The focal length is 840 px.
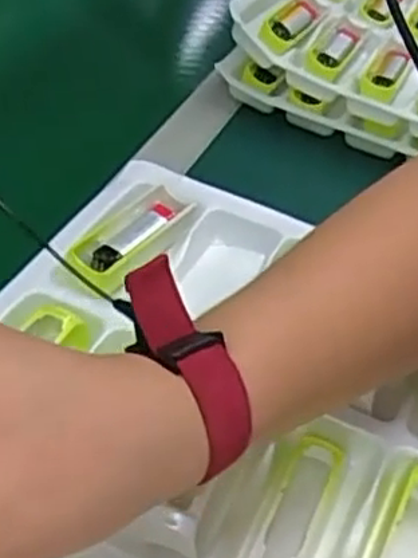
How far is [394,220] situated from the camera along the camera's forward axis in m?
0.36

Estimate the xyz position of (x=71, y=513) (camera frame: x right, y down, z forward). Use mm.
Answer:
(-38, 64, 236)

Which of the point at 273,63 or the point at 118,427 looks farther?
the point at 273,63

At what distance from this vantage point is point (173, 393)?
0.27 metres

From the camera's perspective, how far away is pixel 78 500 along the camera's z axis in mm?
237

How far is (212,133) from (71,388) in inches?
16.74

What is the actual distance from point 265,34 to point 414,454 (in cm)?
36.7

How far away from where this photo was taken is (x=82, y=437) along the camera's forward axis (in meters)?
0.24

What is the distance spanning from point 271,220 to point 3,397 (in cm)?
28.5

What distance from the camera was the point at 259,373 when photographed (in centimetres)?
28.5

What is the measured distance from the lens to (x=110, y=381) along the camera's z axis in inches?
10.37

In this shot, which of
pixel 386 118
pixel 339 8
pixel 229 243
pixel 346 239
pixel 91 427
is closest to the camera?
pixel 91 427

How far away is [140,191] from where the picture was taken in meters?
0.51

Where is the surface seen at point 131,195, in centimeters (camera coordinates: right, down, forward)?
(-4.5, -5.0, 50.2)

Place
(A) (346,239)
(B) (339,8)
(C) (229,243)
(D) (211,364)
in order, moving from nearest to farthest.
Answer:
1. (D) (211,364)
2. (A) (346,239)
3. (C) (229,243)
4. (B) (339,8)

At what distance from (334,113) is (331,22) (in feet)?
0.30

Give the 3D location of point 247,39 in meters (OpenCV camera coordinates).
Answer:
(0.029, -0.180, 0.626)

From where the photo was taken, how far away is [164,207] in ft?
1.63

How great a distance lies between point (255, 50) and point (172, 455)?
439 millimetres

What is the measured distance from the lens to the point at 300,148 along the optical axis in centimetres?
63.7

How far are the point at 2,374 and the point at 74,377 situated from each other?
25mm

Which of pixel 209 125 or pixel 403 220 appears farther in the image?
pixel 209 125
